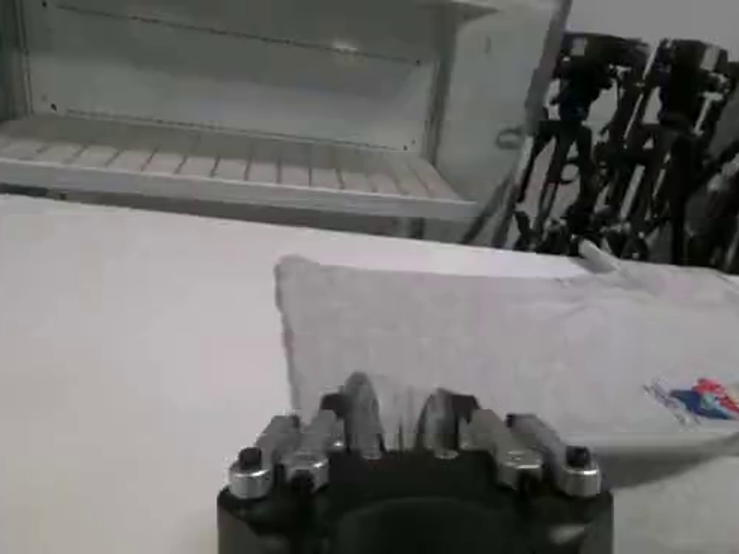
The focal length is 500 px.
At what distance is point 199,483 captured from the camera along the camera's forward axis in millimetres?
235

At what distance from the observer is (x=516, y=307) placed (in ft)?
1.41

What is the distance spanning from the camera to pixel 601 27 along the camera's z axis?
1.45m

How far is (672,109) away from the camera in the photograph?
112.3 centimetres

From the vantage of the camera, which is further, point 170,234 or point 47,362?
point 170,234

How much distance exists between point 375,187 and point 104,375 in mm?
718

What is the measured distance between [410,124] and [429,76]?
0.12m

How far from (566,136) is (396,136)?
397 millimetres

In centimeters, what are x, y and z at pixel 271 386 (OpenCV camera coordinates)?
(-6.0, 6.8, 30.6)

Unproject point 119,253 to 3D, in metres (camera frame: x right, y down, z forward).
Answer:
(-0.215, -0.020, 0.427)

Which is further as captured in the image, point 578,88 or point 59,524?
point 578,88

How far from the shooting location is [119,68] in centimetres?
106.7

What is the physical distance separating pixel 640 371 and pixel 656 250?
1143 mm

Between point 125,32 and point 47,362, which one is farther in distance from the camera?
point 125,32

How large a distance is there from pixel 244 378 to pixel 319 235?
0.24 m

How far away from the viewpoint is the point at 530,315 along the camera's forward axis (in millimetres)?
420

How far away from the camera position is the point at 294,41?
3.651 ft

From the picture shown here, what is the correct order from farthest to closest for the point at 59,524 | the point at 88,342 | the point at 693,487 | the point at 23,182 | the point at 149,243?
the point at 23,182 → the point at 149,243 → the point at 88,342 → the point at 693,487 → the point at 59,524

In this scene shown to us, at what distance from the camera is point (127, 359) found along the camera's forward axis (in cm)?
30.8

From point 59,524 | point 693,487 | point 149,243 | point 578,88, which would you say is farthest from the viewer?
point 578,88

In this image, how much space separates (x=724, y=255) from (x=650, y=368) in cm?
106.4

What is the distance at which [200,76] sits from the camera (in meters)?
1.11

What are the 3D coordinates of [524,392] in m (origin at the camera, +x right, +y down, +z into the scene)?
(0.101, 0.075, 0.322)
